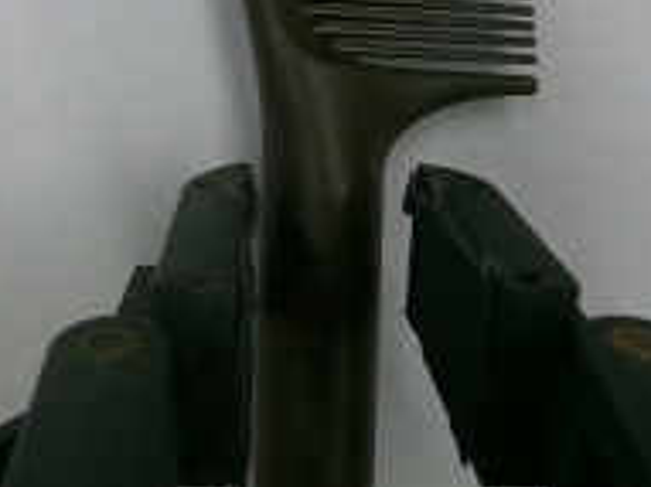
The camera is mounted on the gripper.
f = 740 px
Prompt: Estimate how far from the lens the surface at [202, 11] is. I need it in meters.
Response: 0.113 m.

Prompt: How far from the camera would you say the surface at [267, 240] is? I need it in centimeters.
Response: 9.3 cm.

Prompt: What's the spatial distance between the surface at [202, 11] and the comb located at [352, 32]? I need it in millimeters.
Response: 32 mm.

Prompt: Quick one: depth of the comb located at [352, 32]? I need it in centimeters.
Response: 9.2 cm.

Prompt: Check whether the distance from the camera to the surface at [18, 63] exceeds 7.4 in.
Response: Nope.

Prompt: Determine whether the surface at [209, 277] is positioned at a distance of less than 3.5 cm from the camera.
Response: Nope.

